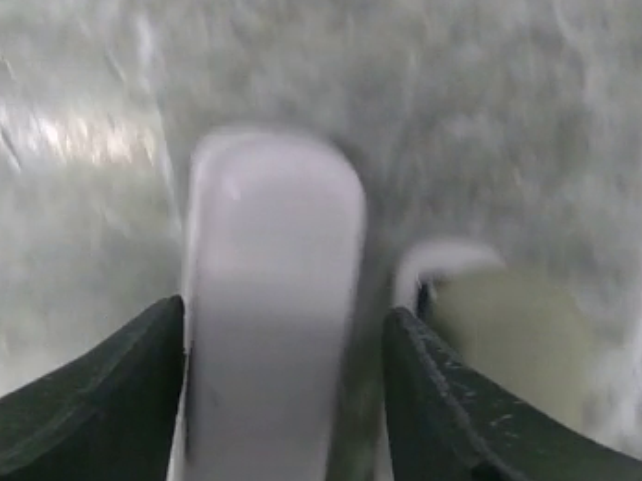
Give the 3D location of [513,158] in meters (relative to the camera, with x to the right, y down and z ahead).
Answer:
(0.049, -0.021, 0.183)

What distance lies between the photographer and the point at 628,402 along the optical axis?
0.195m

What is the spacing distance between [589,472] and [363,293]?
114mm

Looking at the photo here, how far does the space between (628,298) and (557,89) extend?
0.191 ft

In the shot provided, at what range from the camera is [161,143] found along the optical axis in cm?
17.1

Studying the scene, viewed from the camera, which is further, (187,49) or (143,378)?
(187,49)

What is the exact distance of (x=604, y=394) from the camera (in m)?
0.194

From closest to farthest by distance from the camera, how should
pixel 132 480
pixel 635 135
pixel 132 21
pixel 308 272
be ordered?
1. pixel 132 480
2. pixel 308 272
3. pixel 132 21
4. pixel 635 135

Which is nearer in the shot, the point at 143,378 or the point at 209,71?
the point at 143,378

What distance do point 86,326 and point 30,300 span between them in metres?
0.014

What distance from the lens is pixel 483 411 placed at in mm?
91

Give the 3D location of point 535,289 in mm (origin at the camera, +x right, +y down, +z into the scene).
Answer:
(40, 9, 137)

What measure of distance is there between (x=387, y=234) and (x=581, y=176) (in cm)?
5.3

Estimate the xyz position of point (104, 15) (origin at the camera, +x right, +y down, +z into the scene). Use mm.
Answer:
(-50, -52, 166)

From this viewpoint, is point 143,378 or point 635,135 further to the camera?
point 635,135

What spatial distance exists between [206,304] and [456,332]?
4.7 centimetres

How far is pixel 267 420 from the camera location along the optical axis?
143 millimetres

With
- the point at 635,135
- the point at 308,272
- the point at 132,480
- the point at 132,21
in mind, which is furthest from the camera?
the point at 635,135

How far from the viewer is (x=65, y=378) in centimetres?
10.1

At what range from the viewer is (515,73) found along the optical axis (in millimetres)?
181

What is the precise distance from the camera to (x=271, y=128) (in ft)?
0.571

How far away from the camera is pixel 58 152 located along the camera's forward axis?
0.168m

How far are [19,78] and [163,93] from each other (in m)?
0.033
